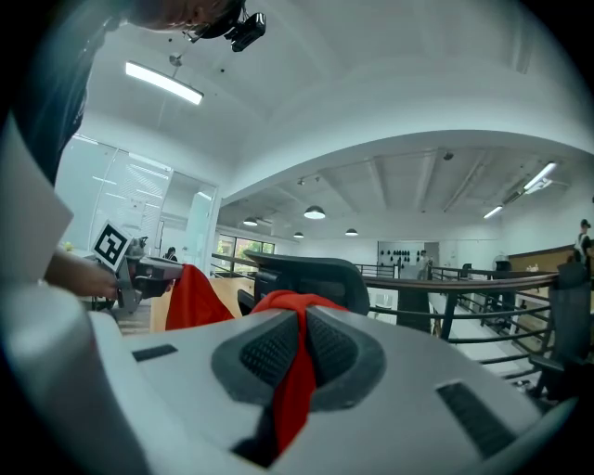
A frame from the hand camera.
Q1. What's the camera depth reading for the point at <427, 215>? [cm] No need to be exact. Don't use digits.
A1. five hundred nineteen centimetres

Q2. Find the distance between the point at <391, 160> and the camera. [cm] No need to be exact. Don't use digits.
A2. three hundred fifteen centimetres

Q3. Quick sanity check: the point at <208, 250> more than 100 centimetres out from the camera?
A3. yep

Q4. What's the camera's distance to the point at <358, 243>? [cm] No need to be exact. Don't use digits.
A4. six hundred fifty-one centimetres

